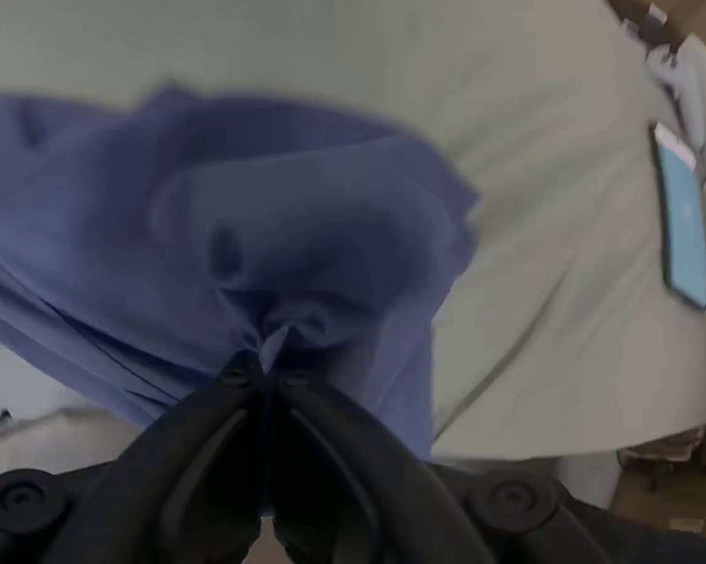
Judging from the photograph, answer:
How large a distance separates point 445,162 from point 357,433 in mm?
166

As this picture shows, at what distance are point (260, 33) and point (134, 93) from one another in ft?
0.32

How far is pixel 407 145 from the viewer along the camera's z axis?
0.19m

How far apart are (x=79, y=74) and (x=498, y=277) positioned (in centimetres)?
30.3

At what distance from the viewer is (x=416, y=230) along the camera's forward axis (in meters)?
0.18

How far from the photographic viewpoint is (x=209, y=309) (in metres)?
0.16

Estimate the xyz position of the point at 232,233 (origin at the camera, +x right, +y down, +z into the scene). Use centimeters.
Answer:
(-5.7, -2.3, 16.1)

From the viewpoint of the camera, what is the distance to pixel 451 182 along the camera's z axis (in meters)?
0.19

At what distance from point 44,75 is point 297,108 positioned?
0.20 metres

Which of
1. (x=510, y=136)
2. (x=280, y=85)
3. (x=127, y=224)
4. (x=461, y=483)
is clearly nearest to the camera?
(x=461, y=483)

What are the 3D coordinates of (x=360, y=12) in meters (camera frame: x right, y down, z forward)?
(0.017, -0.197, 0.211)

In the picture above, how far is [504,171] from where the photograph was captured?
0.668ft

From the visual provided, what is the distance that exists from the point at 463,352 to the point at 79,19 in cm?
37.2

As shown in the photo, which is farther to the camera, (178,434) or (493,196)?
(493,196)

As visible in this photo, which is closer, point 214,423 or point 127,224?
point 214,423

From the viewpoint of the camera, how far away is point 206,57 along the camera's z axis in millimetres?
181

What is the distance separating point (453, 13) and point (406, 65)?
0.302ft

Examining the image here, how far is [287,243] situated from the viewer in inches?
6.57

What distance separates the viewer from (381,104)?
0.644 ft

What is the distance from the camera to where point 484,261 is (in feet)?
0.62

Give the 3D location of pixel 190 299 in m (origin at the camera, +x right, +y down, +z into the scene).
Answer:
(-0.077, 0.010, 0.156)

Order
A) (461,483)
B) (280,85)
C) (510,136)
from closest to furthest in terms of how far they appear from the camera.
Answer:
(461,483)
(280,85)
(510,136)

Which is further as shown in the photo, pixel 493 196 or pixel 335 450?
pixel 493 196
